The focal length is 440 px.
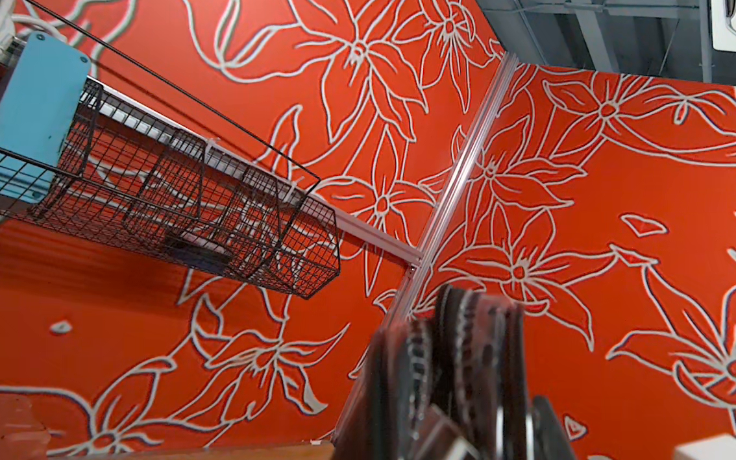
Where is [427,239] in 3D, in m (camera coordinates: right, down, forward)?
(0.150, 0.018, 1.048)

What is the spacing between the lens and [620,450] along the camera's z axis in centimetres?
69.8

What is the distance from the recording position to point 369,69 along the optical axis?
2.617 ft

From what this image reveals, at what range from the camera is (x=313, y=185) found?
0.800 m

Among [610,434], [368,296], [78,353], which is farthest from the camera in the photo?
[368,296]

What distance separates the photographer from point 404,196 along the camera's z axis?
96.9 centimetres

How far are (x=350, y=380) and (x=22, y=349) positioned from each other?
57.6 cm

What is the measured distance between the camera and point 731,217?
0.656m

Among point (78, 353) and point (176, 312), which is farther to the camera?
point (176, 312)

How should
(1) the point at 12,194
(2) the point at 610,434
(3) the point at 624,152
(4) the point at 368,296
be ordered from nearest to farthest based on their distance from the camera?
(1) the point at 12,194 → (2) the point at 610,434 → (3) the point at 624,152 → (4) the point at 368,296

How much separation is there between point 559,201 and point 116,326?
780 millimetres

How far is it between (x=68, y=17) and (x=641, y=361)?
3.013 feet

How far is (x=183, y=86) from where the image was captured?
0.623 metres

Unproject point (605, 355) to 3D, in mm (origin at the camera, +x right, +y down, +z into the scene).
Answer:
(430, 214, 747)

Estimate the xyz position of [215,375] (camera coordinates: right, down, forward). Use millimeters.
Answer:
(-232, 212, 809)

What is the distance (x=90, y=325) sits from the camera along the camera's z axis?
66.7 centimetres

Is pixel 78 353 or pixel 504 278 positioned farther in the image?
pixel 504 278

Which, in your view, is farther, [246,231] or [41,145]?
[246,231]

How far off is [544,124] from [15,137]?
2.921 feet

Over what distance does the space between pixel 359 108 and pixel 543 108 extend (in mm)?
465

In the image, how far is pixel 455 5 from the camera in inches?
34.95

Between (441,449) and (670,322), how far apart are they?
2.648 ft

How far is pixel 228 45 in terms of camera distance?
25.07 inches
